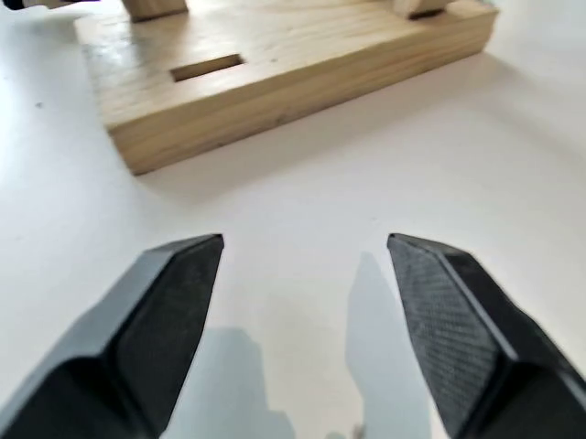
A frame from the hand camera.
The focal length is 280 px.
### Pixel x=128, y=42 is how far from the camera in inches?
6.4

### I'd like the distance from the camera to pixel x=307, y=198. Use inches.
5.3

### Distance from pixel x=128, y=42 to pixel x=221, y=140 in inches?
3.3

